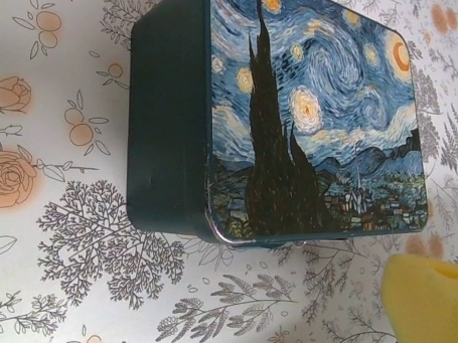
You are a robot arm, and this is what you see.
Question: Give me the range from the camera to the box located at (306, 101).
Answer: It's 19.1 cm away.

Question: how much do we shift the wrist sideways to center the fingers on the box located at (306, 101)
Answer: Best guess: 6.0 cm to the right.

